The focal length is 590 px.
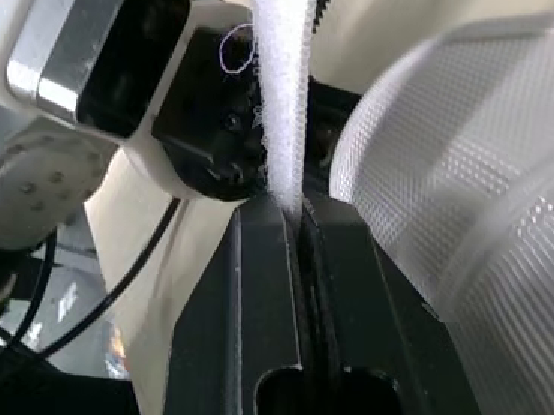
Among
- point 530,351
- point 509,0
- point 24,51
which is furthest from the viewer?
point 509,0

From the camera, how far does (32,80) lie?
0.393ft

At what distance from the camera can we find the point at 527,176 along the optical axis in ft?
0.309

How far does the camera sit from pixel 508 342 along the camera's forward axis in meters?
0.087

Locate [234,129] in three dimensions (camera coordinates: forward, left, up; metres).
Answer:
(0.156, 0.012, 0.021)

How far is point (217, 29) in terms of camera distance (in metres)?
0.162

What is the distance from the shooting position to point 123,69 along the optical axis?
133mm

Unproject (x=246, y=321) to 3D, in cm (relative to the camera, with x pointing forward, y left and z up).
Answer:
(6.4, 0.3, -1.2)

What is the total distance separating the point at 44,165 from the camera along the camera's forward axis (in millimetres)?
219

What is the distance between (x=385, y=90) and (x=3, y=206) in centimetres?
16.4

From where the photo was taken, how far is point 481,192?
100mm

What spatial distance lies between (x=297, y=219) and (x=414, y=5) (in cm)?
18.5

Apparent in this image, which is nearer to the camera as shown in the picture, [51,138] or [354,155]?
[354,155]

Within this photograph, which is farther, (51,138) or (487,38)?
(51,138)

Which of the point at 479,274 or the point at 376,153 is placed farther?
the point at 376,153

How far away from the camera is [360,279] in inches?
2.74

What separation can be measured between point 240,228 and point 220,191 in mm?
108

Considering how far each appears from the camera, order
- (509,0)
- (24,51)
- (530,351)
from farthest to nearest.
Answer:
(509,0) > (24,51) > (530,351)

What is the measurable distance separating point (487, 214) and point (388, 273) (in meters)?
0.033

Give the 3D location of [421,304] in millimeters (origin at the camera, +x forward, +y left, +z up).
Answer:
(69, -16, -11)

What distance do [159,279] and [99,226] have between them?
0.116m

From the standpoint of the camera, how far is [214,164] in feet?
0.531

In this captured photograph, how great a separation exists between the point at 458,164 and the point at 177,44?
0.084 metres
